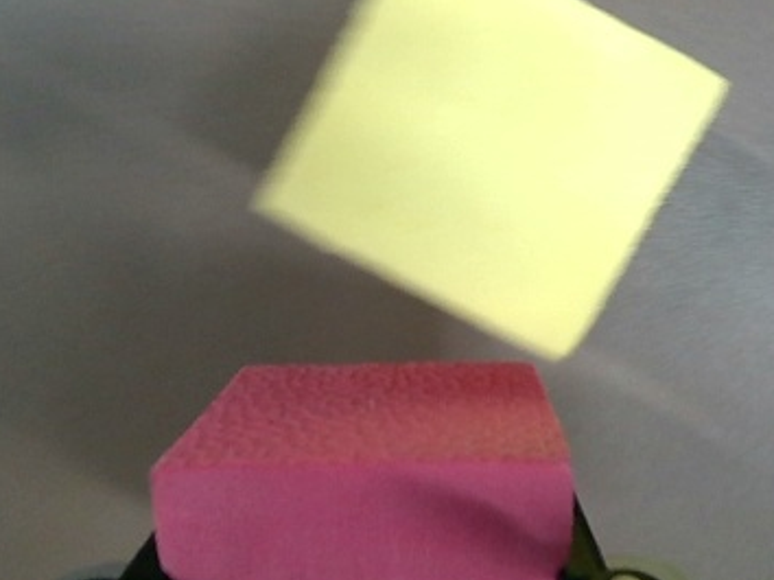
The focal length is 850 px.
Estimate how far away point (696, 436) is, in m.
0.212
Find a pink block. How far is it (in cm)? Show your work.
Position in the image: (366, 519)
Edges: (158, 540), (569, 540)
Apparent span = 569 - 158 = 411 px
Actual span ≈ 5.6 cm
Depth = focal length · actual span / apparent span = 850 · 5.6 / 411 = 11.6 cm
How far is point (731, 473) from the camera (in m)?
0.212
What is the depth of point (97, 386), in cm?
21.2
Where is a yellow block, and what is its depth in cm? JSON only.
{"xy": [486, 147], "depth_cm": 15.3}
